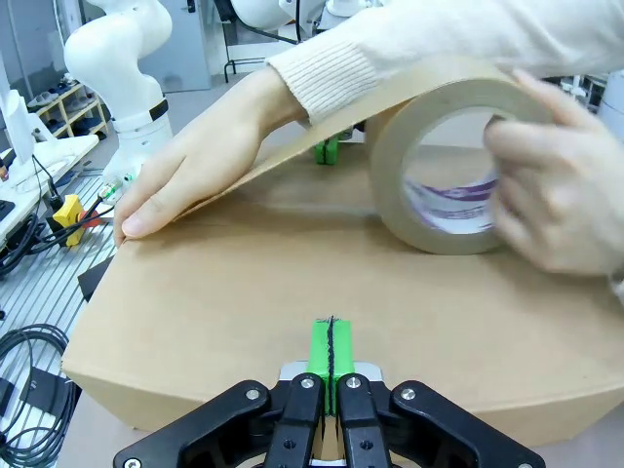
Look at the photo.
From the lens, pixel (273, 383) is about 15.4 cm away.
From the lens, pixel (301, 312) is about 18.5 cm away.
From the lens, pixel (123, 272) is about 20.9 cm away.
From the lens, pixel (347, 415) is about 8.8 cm away.
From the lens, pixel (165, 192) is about 21.0 cm away.
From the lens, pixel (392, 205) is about 19.3 cm away.
